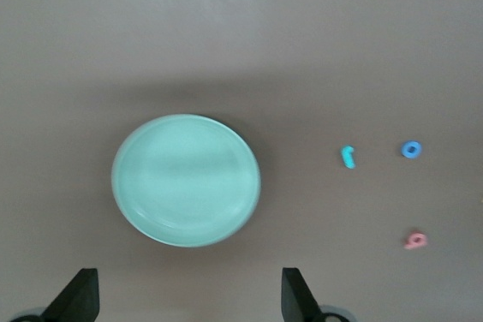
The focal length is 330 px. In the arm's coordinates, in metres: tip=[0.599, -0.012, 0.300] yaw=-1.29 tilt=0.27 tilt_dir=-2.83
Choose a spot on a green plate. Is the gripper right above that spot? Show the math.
Green plate: at (187, 175)
Spot straight below the gripper: (200, 120)
Error right in the picture ≈ -0.022 m
Error up in the picture ≈ -0.084 m
Picture right, in the arm's axes = (cos(yaw), sin(yaw)) = (cos(-1.29), sin(-1.29)) = (0.277, -0.961)
Picture up, in the arm's axes = (-sin(yaw), cos(yaw)) = (0.961, 0.277)
Move = error right × picture right + error up × picture up = -0.022 × (0.277, -0.961) + (-0.084) × (0.961, 0.277) = (-0.087, -0.002) m
Goal = tip + move = (0.599, -0.012) + (-0.087, -0.002) = (0.512, -0.014) m
Distance to move = √((-0.087)² + (-0.002)²) = 0.087 m
Lined up (within 0.02 m)? 0.087 ≥ 0.02, so no
